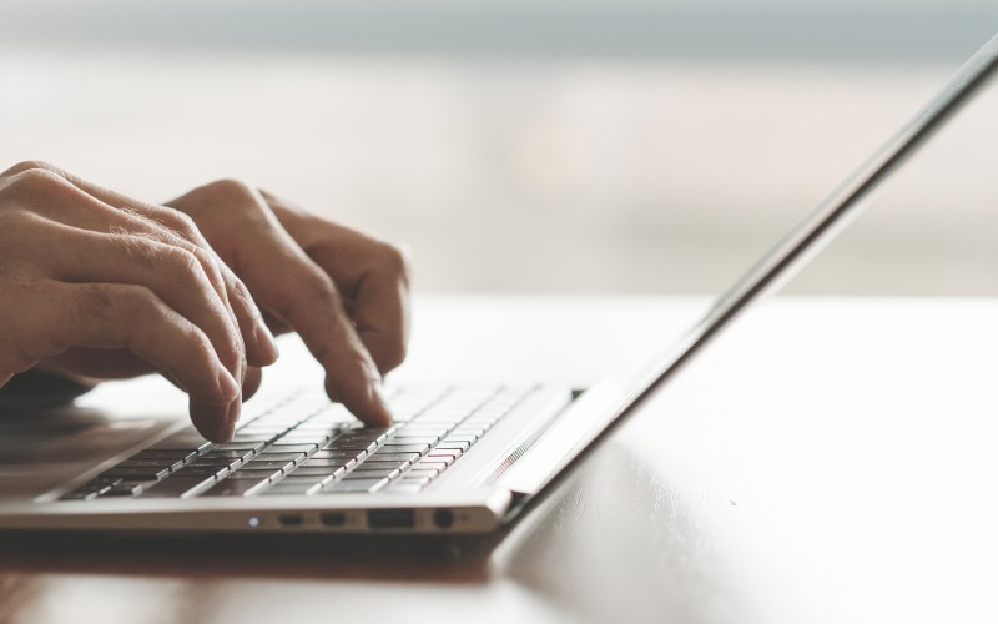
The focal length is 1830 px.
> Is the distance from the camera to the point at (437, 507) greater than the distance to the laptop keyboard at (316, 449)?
Nope.
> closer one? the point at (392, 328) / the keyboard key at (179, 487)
The keyboard key at (179, 487).
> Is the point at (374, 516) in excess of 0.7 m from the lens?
Nope.
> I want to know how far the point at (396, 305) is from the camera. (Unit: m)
0.719 m.
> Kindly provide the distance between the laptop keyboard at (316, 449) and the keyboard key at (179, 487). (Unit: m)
0.063 m.
